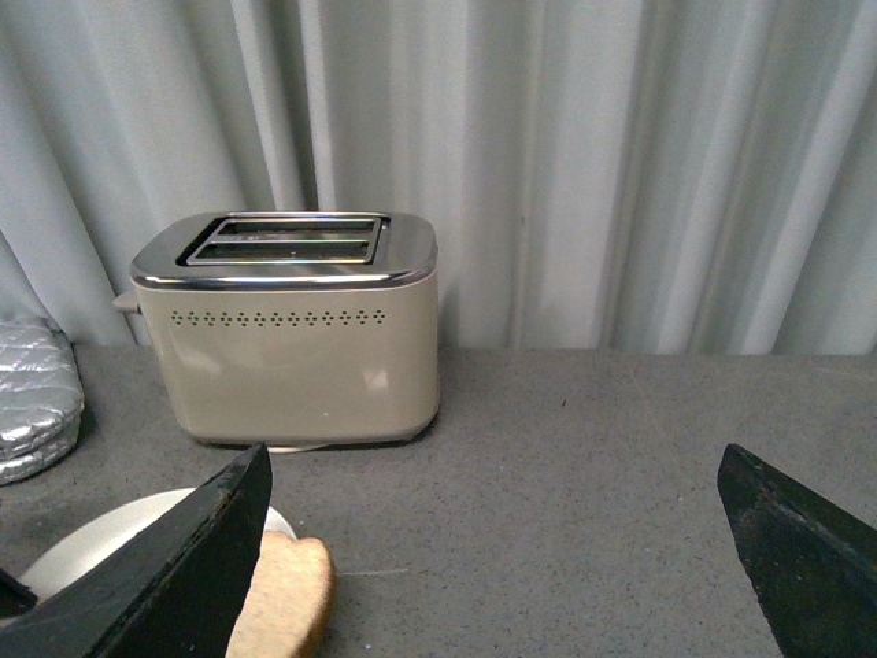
fingertip-to-bread distance: 0.281 m
the toaster left-right offset from the jaws: 0.124 m to the left
forward distance from the fingertips along the gripper's pointing direction to the toaster: 0.302 m
